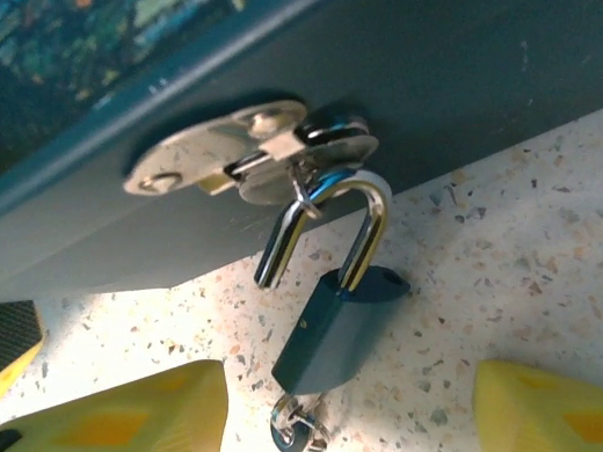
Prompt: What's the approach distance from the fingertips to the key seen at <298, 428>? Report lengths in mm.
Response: 7 mm

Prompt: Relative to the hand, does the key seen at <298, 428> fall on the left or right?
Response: left

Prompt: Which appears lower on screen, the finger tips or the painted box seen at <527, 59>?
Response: the finger tips

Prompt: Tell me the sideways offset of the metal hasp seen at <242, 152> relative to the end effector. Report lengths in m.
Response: left: 0.013 m

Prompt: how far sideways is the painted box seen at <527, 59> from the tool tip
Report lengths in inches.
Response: right: 0.9 in

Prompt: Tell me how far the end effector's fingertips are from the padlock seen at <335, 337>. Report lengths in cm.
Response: 1.4 cm

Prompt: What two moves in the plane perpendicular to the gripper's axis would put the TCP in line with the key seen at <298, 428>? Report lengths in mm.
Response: left: 12 mm / down: 23 mm

